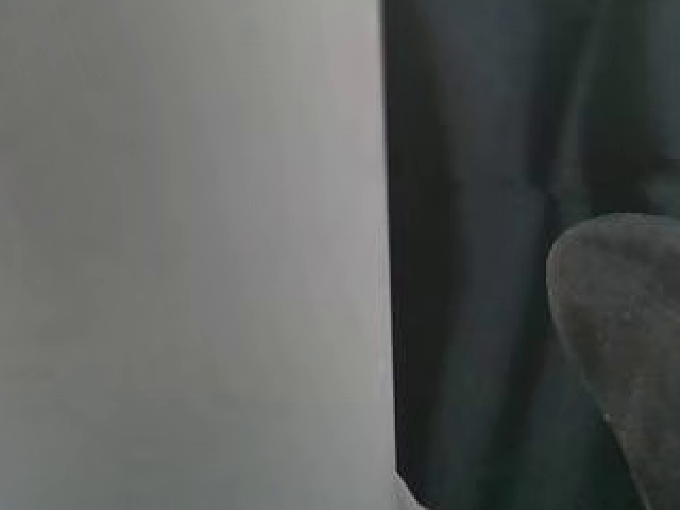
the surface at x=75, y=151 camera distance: 2.4 inches
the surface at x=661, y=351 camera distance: 3.2 inches
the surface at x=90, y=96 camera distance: 2.4 inches
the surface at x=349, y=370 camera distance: 2.8 inches
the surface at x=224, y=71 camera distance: 2.5 inches
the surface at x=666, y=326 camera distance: 3.2 inches
